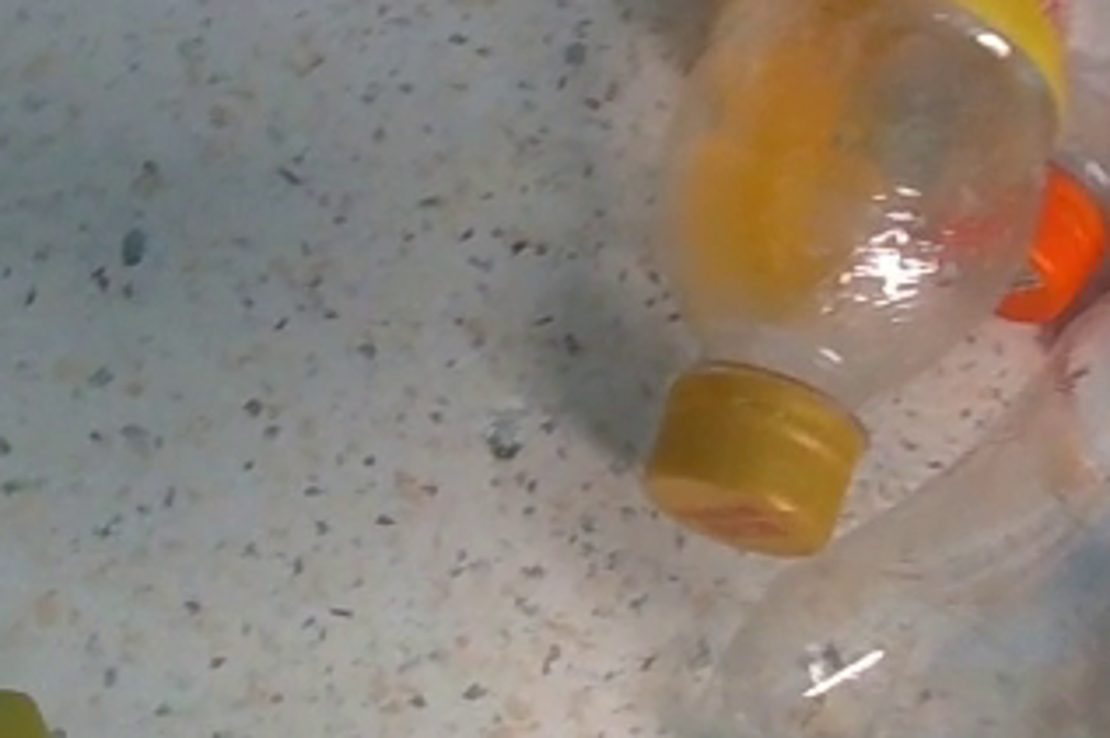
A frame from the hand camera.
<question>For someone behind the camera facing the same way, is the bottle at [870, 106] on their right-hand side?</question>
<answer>Yes.</answer>
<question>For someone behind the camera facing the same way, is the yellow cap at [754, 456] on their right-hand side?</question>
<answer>Yes.</answer>
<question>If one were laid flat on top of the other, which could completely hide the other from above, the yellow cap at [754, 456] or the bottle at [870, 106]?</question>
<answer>The bottle.</answer>
